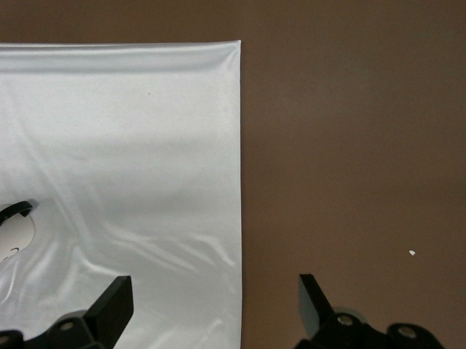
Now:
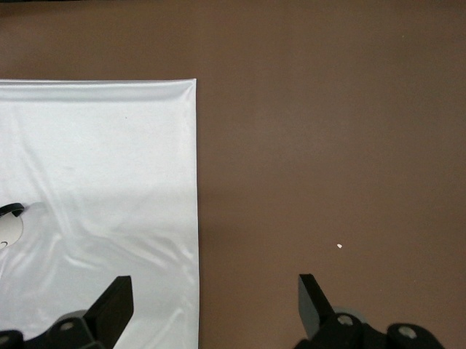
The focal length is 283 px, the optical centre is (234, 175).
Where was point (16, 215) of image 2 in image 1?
[24, 215]
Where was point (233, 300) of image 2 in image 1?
[281, 311]
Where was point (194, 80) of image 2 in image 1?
[238, 42]
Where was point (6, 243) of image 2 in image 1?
[17, 249]
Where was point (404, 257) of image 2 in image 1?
out of view
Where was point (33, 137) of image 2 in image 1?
[33, 119]
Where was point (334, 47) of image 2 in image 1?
out of view
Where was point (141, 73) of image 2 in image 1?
[167, 33]
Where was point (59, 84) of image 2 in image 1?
[60, 50]
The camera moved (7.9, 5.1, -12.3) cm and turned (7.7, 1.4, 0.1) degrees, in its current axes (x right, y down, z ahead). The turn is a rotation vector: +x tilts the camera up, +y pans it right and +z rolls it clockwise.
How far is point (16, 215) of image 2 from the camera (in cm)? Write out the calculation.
In image 1: (24, 215)
Lens distortion: small
Corrected for the turn = (24, 215) rotated by (-7.7, -1.4, -0.1) degrees = (7, 256)
Parallax in y = 256 - 215 = 41 px
Pixels from centre = 256 - 175 = 81 px
Depth = (focal length · move down - pixels from centre · move ahead) / parallax = (283 · 5.1 - 81 · (-12.3)) / 41 = (1443.3 - (-996.3)) / 41 = 2439.6 / 41 = 59.5 cm
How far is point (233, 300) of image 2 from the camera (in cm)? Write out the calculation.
In image 1: (281, 311)
Lens distortion: small
Corrected for the turn = (281, 311) rotated by (-7.7, -1.4, -0.1) degrees = (278, 361)
Parallax in y = 361 - 300 = 61 px
Pixels from centre = 361 - 175 = 186 px
Depth = (focal length · move down - pixels from centre · move ahead) / parallax = (283 · 5.1 - 186 · (-12.3)) / 61 = (1443.3 - (-2287.8)) / 61 = 3731.1 / 61 = 61.2 cm
